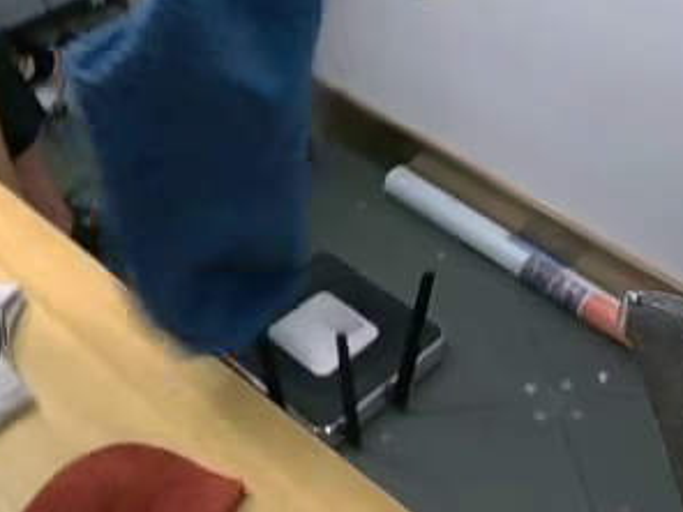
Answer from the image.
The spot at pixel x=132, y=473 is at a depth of 311 mm.
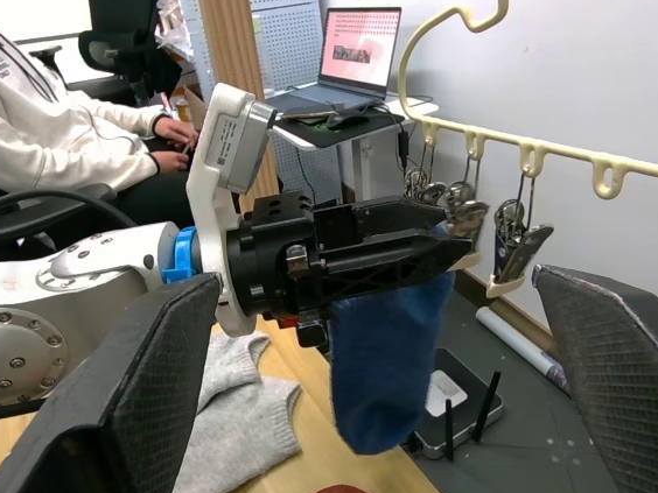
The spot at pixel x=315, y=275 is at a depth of 192 mm.
